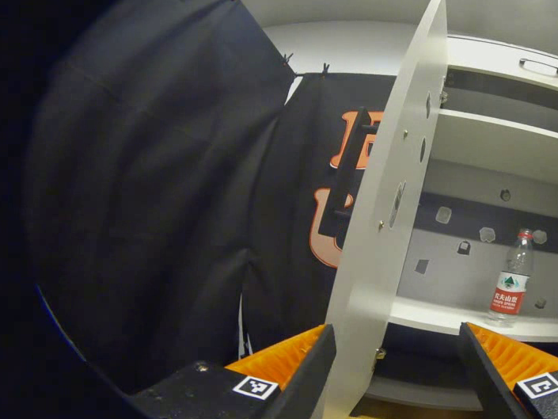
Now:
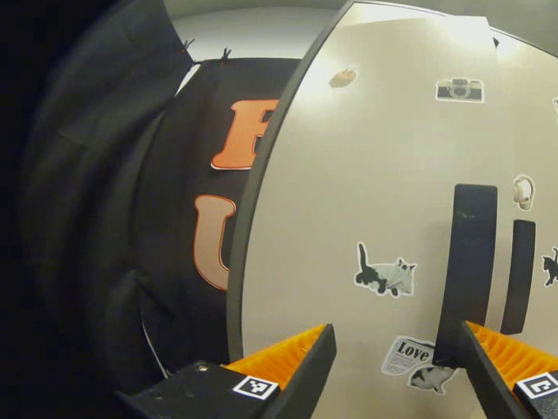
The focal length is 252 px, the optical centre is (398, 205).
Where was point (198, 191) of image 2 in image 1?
[316, 185]
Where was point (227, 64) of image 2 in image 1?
[328, 78]
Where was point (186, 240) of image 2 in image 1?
[303, 225]
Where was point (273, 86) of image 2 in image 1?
[374, 99]
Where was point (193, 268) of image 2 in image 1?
[307, 249]
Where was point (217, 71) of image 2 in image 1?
[320, 84]
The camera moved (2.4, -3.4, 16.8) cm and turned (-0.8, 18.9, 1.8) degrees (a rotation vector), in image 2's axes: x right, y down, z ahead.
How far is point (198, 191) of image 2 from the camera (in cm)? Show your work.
Match in image 1: (316, 185)
Lens distortion: too large to triangulate
Depth: about 60.4 cm
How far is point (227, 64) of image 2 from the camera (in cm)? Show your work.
Match in image 1: (328, 78)
Lens distortion: too large to triangulate
Depth: about 71.1 cm
